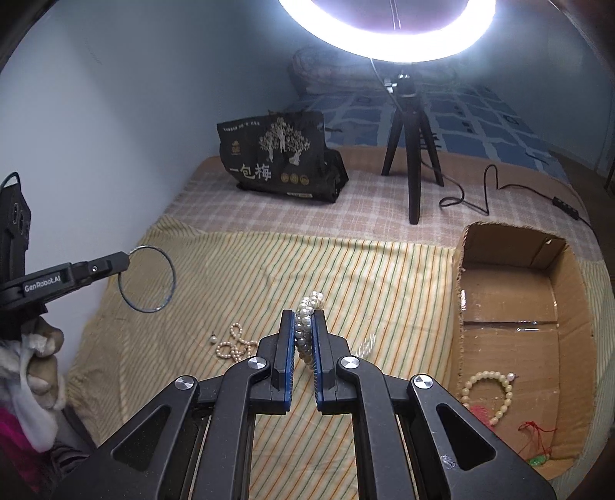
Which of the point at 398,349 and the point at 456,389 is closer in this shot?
the point at 456,389

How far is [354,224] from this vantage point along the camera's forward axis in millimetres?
327

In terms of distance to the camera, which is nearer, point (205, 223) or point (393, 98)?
point (393, 98)

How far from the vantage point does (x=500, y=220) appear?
0.857 feet

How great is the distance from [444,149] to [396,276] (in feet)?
1.230

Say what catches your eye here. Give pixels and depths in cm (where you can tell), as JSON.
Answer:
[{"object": "thin bangle", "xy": [146, 279]}, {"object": "twisted pearl necklace", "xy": [309, 308]}, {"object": "striped bed cover", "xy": [346, 277], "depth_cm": 27.6}, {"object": "cardboard box", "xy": [511, 292]}]

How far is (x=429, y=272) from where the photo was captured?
249mm

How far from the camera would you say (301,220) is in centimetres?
36.0

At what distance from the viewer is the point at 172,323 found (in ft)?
0.974

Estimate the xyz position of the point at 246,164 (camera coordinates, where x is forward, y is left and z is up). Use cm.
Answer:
(40.0, 10.1, 16.7)

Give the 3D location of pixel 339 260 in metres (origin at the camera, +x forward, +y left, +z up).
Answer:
(0.294, -0.047, -0.006)

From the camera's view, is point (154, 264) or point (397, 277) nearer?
point (397, 277)

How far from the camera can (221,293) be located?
311 mm

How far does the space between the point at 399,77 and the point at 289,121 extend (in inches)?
6.76

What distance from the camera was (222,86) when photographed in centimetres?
57.0

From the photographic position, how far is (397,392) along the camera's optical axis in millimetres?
60

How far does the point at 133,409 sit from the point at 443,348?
1.335 feet

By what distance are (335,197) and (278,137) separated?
13.3 cm
